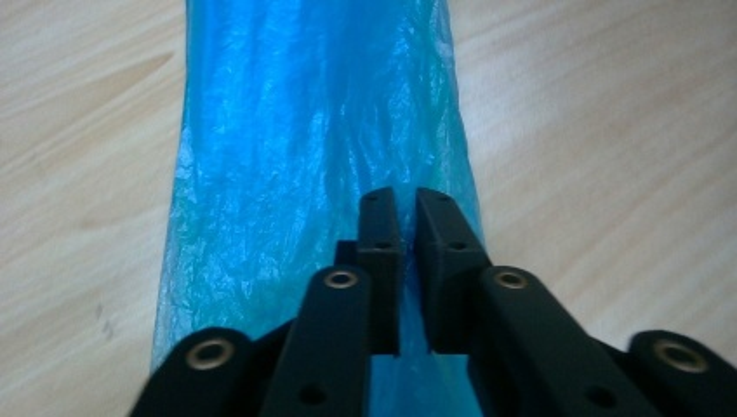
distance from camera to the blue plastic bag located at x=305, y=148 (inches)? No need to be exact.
5 inches
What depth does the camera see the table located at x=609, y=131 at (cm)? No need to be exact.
14 centimetres
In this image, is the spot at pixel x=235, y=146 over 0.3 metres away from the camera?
no
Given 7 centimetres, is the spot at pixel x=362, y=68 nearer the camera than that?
no
